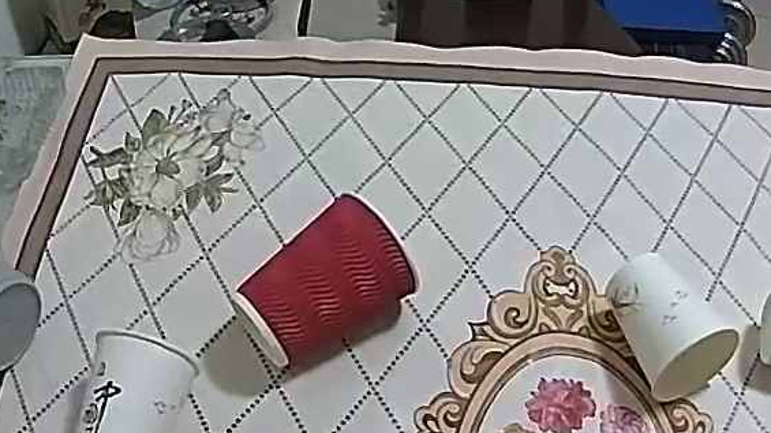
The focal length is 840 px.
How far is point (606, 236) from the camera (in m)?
0.618
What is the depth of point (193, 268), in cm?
62.9
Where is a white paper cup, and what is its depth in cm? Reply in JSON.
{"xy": [681, 339], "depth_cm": 48.7}
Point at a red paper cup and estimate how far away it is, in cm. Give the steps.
Location: (340, 277)
Opposite edges: (261, 348), (392, 232)
Apparent span = sqrt((392 - 261)**2 + (348 - 232)**2) = 175 px
Real span ~ 11.2 cm
Depth = focal length * real span / apparent span = 840 * 11.2 / 175 = 53.8 cm
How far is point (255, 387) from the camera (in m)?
0.561
